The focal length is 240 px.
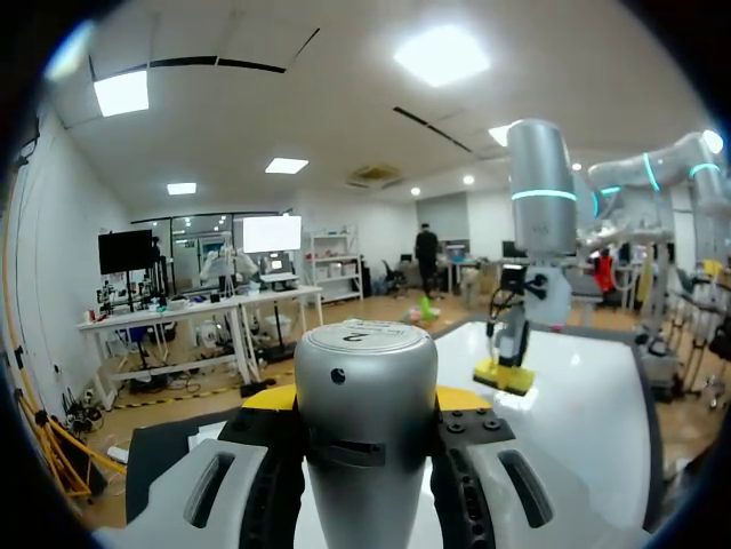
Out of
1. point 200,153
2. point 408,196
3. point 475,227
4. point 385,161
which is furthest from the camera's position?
point 408,196

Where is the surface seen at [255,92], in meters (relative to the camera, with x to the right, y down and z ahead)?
(-1.087, -1.791, 1.544)

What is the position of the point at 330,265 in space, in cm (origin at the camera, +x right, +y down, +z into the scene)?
(-86.7, -36.5, 514.3)

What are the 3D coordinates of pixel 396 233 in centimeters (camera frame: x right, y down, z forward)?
(67.6, -128.7, 625.0)

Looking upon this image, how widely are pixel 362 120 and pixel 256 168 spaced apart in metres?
2.089

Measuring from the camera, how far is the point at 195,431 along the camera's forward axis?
10.50 inches

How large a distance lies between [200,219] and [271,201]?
1.841 m

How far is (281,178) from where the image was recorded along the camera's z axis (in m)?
4.120

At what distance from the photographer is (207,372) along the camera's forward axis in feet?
6.296

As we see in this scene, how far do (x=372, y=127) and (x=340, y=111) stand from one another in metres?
0.559

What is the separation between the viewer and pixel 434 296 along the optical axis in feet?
16.917

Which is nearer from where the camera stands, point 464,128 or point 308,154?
point 464,128

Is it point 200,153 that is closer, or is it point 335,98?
point 335,98

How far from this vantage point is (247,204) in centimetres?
509.9

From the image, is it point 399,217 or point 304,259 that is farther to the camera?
point 399,217

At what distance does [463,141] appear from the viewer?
290.4cm

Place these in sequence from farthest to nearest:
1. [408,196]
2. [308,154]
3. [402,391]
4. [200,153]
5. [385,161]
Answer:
[408,196]
[385,161]
[308,154]
[200,153]
[402,391]

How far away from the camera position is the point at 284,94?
1702 millimetres

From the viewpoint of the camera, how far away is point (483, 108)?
1.980 m

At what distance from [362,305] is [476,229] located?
3.184m

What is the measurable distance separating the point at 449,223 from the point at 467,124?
3385mm

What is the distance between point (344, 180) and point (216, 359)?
407.9 cm

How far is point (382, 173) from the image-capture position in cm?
436.3
